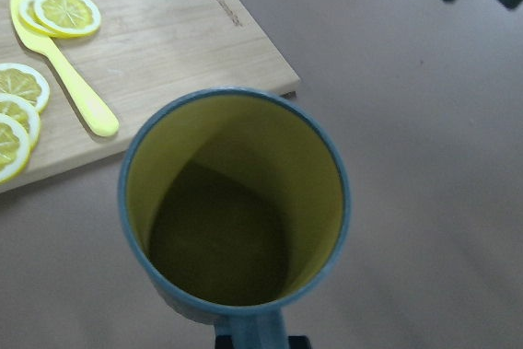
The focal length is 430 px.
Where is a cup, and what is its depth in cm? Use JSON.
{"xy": [235, 201], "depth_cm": 18.9}
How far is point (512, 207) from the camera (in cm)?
44.2
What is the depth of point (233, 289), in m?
0.173
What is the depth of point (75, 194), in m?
0.323
